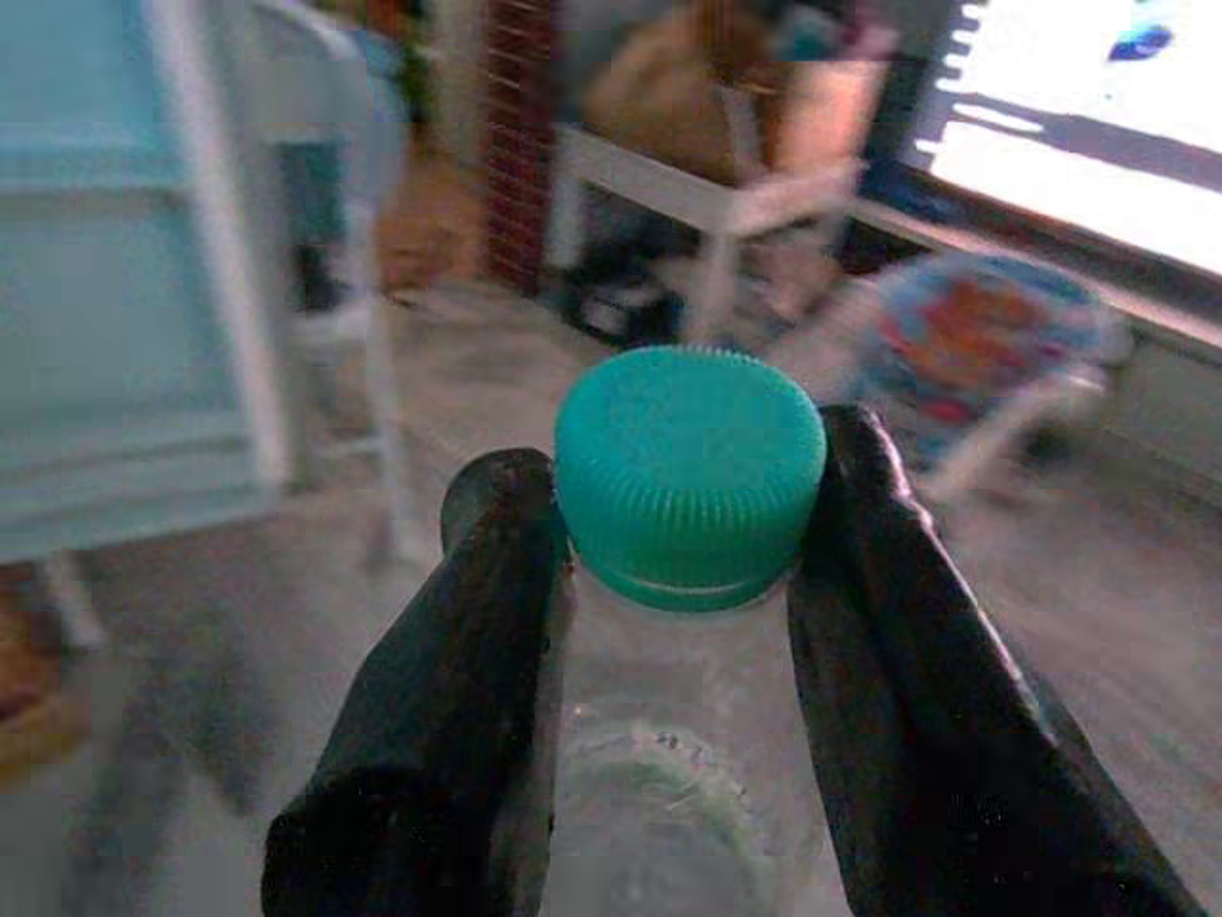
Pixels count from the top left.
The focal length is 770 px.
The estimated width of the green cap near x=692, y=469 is 27 mm.
